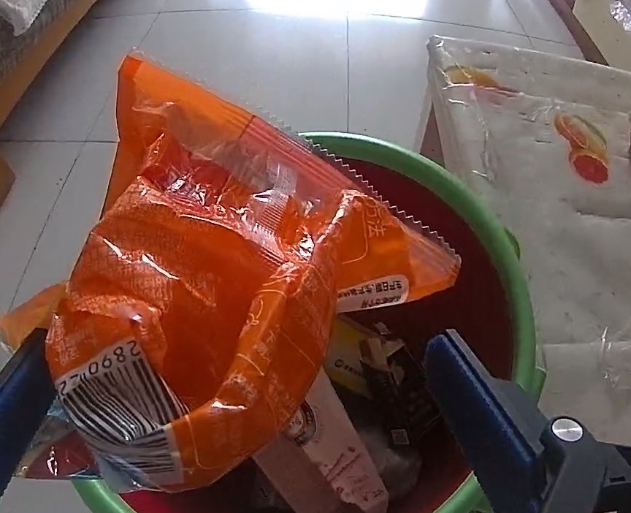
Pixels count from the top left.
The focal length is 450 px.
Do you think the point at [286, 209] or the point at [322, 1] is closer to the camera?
The point at [286, 209]
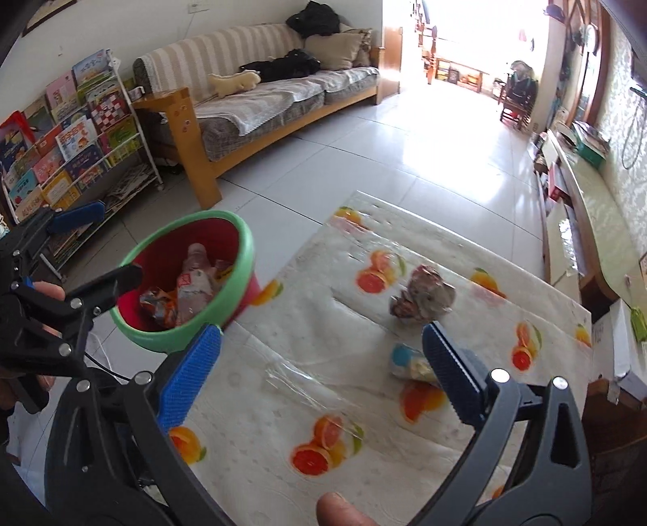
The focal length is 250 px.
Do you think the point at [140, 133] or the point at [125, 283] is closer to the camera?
The point at [125, 283]
